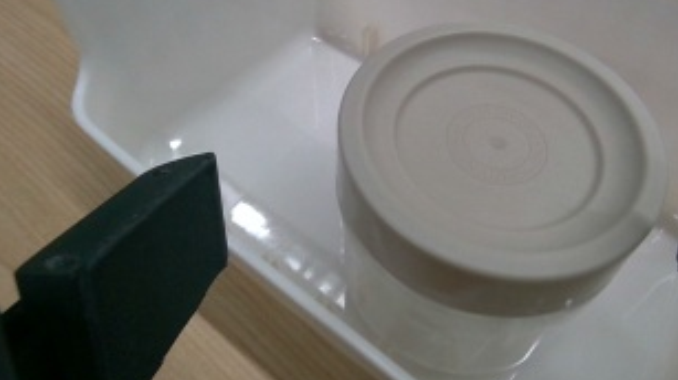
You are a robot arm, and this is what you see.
[INFO] the round white lid width estimate: 73 mm
[INFO] the round white lid depth estimate: 108 mm
